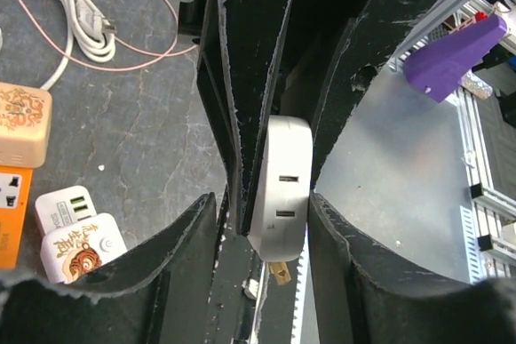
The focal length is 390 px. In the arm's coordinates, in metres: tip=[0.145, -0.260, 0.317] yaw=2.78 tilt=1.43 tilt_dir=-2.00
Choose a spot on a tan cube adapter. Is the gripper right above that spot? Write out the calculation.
Tan cube adapter: pixel (9, 123)
Where the gripper would land: (261, 198)
Error right in the image ~ -0.135 m
Error up in the image ~ 0.124 m
Image right, in the arm's axes = (cos(yaw), sin(yaw)) = (cos(2.78), sin(2.78)) = (-0.935, 0.354)
Image up, in the arm's axes = (-sin(yaw), cos(yaw)) = (-0.354, -0.935)
Move = error right * image right + error up * image up = -0.135 * (-0.935, 0.354) + 0.124 * (-0.354, -0.935) = (0.082, -0.164) m
New position = tip + move = (0.145, -0.260) + (0.082, -0.164) = (0.227, -0.424) m
Length of the move = sqrt(0.082**2 + (-0.164)**2) = 0.183 m
Lined up (within 0.02 m)? 0.183 >= 0.02, so no
